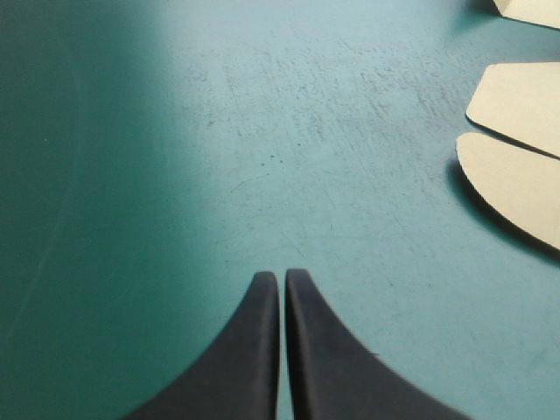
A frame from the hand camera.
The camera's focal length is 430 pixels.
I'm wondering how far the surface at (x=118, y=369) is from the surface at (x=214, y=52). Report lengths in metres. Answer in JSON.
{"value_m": 0.368}

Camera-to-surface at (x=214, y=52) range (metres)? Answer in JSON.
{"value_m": 0.510}

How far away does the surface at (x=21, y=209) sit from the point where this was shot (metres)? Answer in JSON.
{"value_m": 0.341}

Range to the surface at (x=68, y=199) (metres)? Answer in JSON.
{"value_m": 0.349}

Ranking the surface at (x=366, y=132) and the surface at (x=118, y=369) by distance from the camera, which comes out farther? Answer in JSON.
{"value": "surface at (x=366, y=132)"}

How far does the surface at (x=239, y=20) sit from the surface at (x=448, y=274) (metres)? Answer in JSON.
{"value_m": 0.417}

